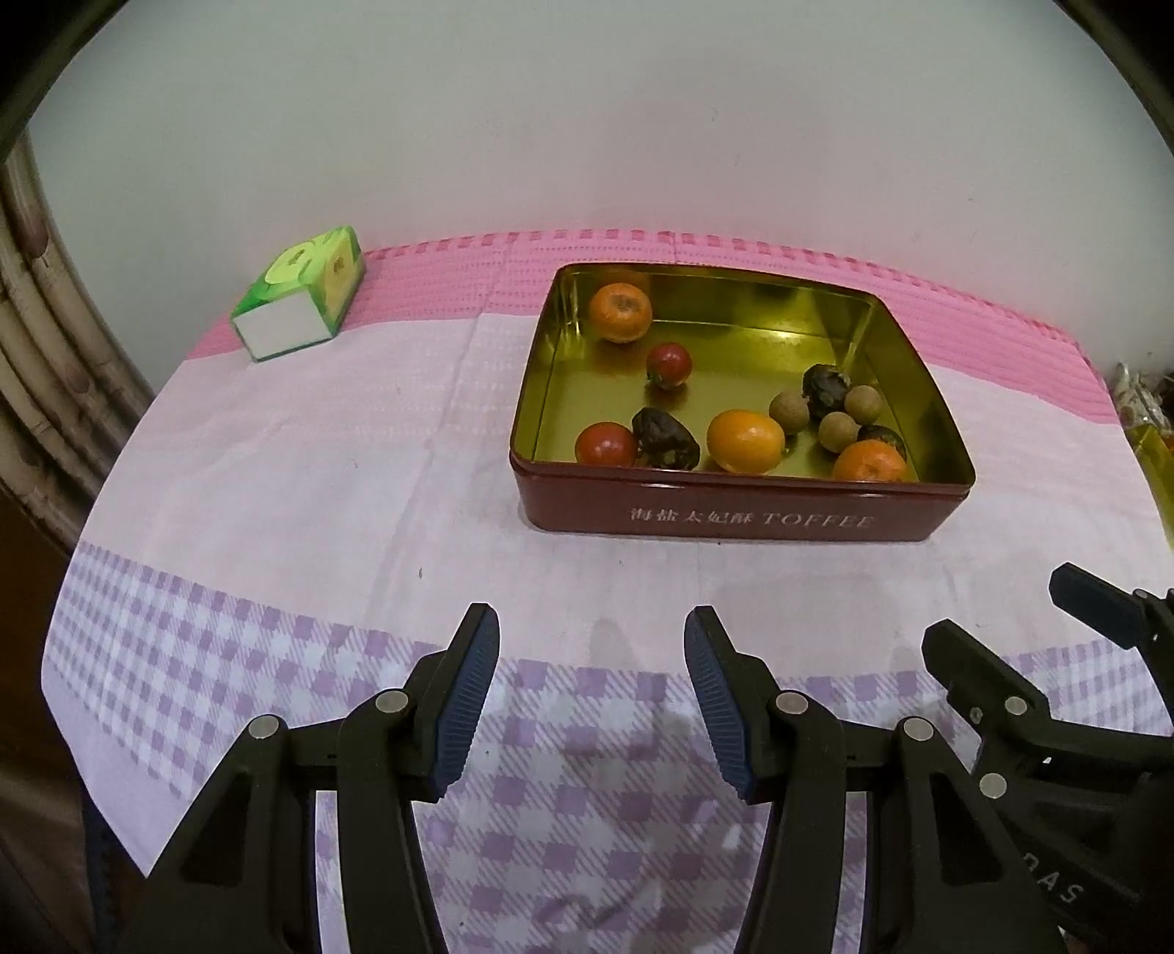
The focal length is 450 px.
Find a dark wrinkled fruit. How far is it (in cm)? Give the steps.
Location: (666, 445)
Endpoints: (634, 435), (696, 442)
Apparent span = √((696 − 634)² + (442 − 435)²) = 62 px
Actual span ≈ 3.0 cm
Depth = focal length × actual span ÷ apparent span = 450 × 3.0 ÷ 62 = 21.8 cm
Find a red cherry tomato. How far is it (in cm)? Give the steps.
Location: (605, 445)
Endpoints: (575, 444), (636, 444)
Apparent span = 636 − 575 = 61 px
Actual span ≈ 3.0 cm
Depth = focal length × actual span ÷ apparent span = 450 × 3.0 ÷ 61 = 22.1 cm
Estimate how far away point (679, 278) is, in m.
0.277
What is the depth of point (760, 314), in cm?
29.1
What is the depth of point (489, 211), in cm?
39.4
